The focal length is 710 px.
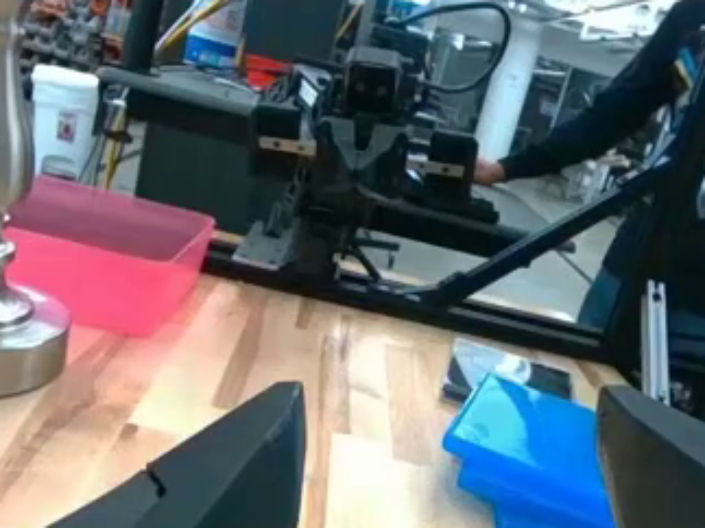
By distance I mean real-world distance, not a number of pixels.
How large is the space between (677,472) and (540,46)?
4369 mm

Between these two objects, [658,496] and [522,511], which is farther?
[522,511]

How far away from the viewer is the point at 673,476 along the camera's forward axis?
0.262ft

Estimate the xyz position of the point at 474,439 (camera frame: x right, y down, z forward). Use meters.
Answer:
(0.081, 0.115, 0.456)

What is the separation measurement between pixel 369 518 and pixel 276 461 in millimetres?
364

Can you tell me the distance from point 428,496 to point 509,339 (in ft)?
1.182

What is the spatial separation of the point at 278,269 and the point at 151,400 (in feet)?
0.958

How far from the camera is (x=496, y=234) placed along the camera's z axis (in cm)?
83.9

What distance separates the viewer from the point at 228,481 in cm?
7.2

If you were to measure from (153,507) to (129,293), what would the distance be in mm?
509

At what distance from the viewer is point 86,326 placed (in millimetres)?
560

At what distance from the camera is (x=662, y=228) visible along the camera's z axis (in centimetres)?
76.8

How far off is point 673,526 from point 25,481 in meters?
0.383

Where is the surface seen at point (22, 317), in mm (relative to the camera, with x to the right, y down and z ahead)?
(-211, 35, 464)

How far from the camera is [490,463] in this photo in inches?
17.72

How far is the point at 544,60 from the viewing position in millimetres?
4138

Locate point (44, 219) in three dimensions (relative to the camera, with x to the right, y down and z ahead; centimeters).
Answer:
(-30.0, -4.3, 70.9)

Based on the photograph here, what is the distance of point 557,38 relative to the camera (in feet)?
13.377

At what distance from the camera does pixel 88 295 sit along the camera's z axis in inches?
21.82
